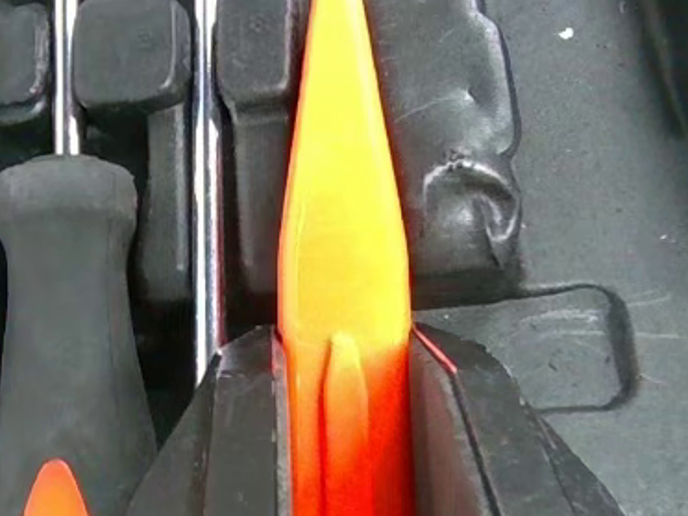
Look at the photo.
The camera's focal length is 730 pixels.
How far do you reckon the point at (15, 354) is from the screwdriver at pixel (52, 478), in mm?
around 17 millimetres

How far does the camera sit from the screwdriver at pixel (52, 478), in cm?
around 8.6 centimetres

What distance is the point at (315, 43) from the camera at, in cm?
around 10.5 centimetres

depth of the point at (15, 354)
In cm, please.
around 9.2 centimetres

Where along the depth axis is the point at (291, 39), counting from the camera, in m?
around 0.112 metres

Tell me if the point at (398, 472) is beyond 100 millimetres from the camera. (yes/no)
no

